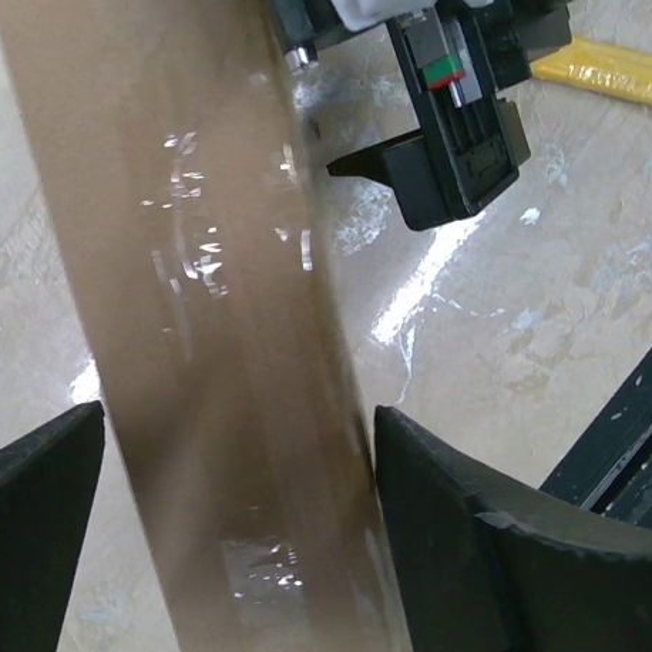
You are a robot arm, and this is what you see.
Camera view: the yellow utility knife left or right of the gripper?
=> Right.
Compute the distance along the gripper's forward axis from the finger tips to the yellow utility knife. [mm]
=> Around 215 millimetres.
